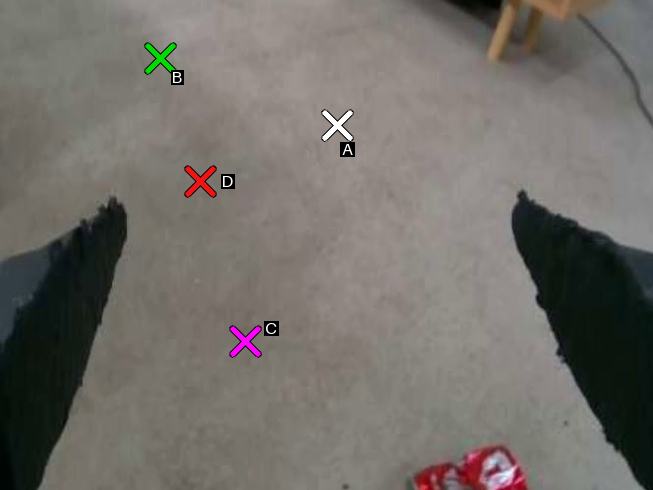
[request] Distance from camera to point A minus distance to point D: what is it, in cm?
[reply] about 18.7 centimetres
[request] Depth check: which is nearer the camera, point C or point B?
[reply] point C
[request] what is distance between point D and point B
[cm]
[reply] about 33.9 centimetres
